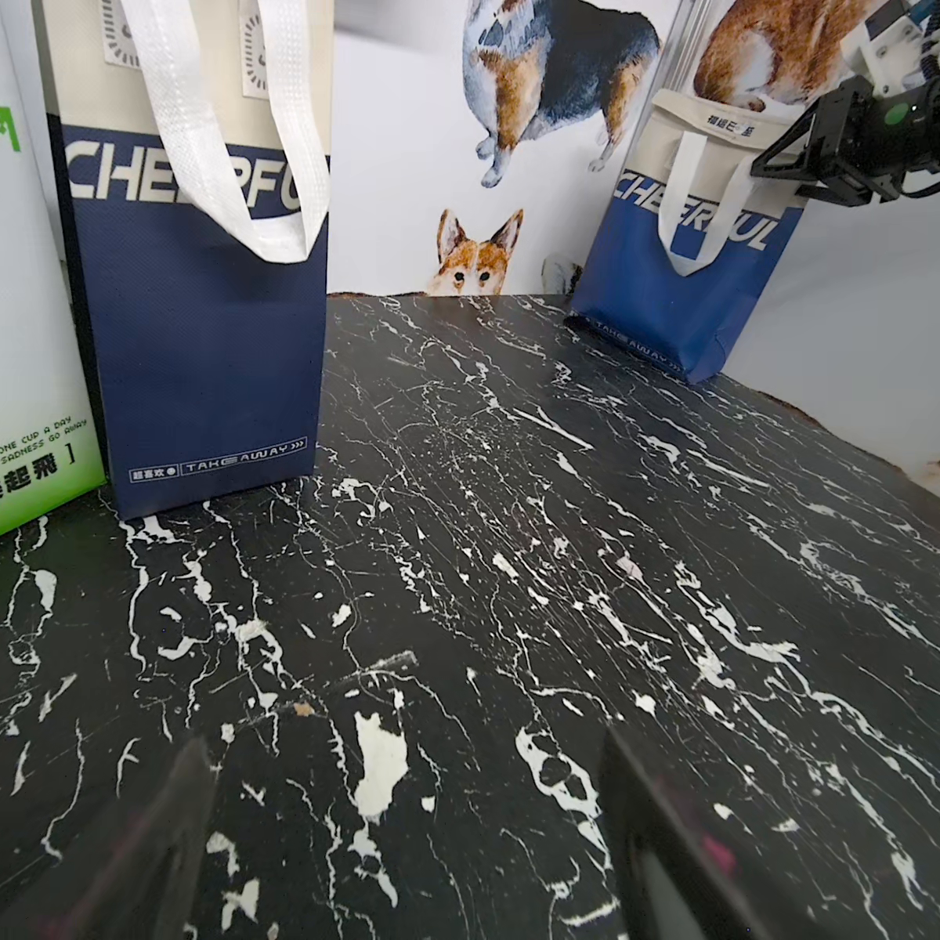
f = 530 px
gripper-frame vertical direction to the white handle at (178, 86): up
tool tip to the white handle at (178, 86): 23.2 centimetres
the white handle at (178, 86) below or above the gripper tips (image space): above
